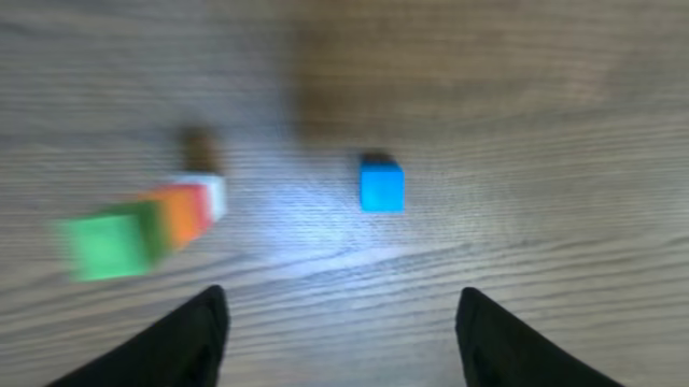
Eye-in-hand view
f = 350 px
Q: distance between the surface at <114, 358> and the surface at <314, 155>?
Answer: Roughly 19.7 centimeters in a straight line.
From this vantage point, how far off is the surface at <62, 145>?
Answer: About 25.3 centimeters from the camera.
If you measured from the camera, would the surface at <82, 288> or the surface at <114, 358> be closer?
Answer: It's the surface at <114, 358>.
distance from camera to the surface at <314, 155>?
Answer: It's 25.1 centimeters away.
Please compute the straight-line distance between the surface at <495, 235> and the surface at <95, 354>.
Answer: Estimated: 33.7 centimeters.
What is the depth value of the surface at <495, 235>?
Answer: Maybe 26.2 centimeters.
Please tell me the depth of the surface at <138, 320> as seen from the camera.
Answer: It's about 28.2 centimeters away.
